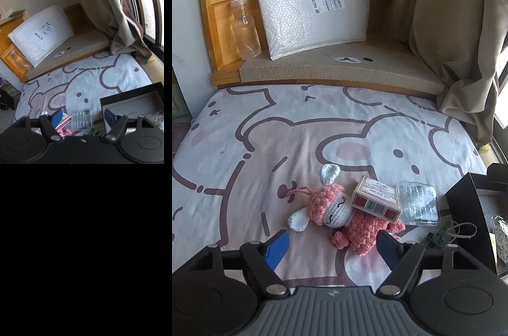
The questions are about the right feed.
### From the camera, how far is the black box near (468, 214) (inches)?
9.8

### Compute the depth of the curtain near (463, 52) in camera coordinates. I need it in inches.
16.2

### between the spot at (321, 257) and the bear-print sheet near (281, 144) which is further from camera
bear-print sheet near (281, 144)

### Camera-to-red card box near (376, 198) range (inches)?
8.2

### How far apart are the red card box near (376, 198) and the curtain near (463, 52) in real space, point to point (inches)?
21.6

